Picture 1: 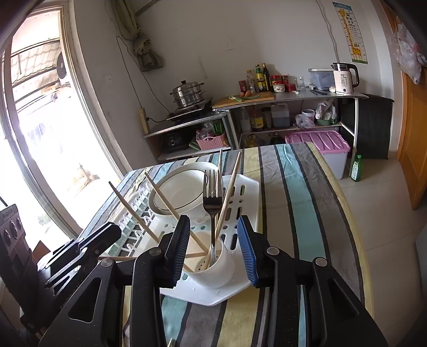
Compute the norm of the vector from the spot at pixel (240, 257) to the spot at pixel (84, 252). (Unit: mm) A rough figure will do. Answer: Roughly 204 millimeters in a straight line.
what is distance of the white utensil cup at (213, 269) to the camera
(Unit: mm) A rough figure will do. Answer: The depth is 174 millimeters.
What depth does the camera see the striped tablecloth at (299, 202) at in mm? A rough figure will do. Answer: Close to 285 millimeters.
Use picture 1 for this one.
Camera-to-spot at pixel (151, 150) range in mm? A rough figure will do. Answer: Roughly 1389 millimeters from the viewpoint.
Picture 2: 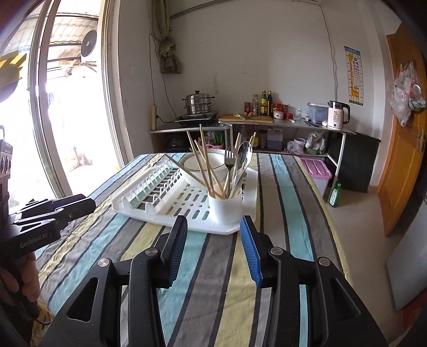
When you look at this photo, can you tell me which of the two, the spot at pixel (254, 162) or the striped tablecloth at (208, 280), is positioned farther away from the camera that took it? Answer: My answer is the spot at pixel (254, 162).
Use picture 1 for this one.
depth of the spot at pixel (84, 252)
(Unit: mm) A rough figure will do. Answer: Estimated at 108 millimeters.
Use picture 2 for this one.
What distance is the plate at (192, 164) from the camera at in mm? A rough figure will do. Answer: The camera is 468 millimeters from the plate at (192, 164).
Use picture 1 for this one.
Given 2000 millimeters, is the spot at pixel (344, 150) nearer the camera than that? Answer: yes
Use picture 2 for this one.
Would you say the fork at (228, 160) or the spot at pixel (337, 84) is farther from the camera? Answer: The spot at pixel (337, 84) sits farther back.
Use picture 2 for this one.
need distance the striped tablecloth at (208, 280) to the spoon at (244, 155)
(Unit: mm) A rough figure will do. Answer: The distance is about 240 millimeters.
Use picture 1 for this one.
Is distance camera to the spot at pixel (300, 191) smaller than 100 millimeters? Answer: no
